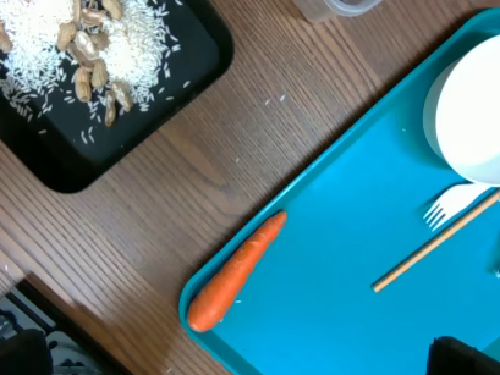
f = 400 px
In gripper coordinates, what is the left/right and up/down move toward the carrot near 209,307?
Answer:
In the gripper's own frame, pointing the fingers straight at the carrot near 209,307 calls for a shift of 2.7 centimetres to the left and 16.4 centimetres down.
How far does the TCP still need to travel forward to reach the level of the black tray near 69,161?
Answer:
25.6 centimetres along the approach axis.
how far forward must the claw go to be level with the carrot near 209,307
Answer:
21.4 centimetres ahead.
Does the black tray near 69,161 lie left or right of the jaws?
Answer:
Going by the photo, left.
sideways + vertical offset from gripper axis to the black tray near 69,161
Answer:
Go 14.8 centimetres to the left and 4.0 centimetres down.
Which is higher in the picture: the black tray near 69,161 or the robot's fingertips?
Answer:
In the picture, the black tray near 69,161 appears higher than the robot's fingertips.
